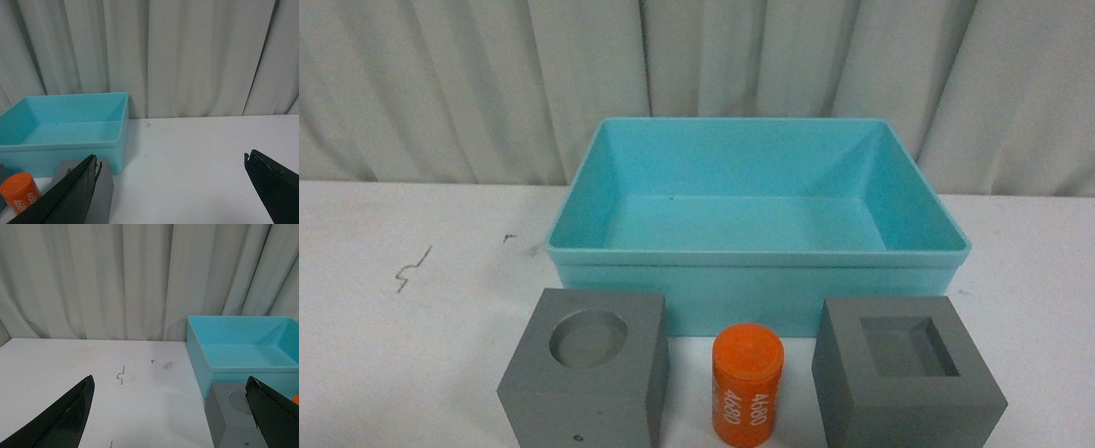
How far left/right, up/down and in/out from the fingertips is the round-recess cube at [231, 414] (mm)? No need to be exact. 120 millimetres right, 179 millimetres down, 114 millimetres forward
